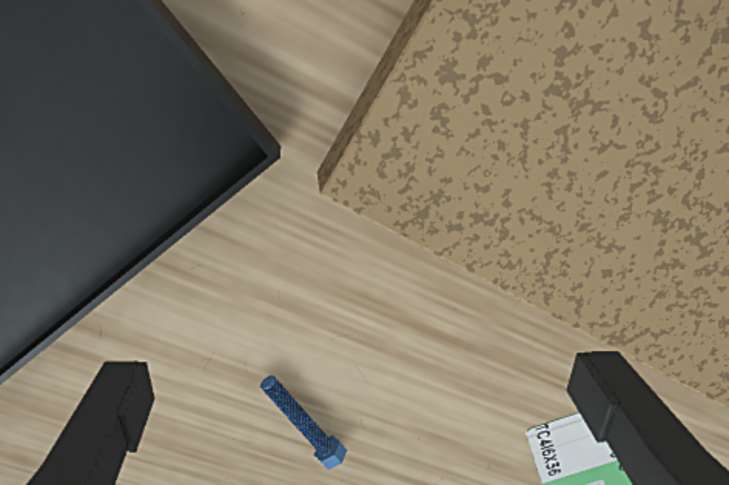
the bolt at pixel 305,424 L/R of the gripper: left
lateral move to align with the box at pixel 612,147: 8.1 centimetres right
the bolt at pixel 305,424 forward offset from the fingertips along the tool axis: 7.8 centimetres
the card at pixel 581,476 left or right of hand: right
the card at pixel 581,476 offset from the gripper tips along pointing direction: 8.9 centimetres
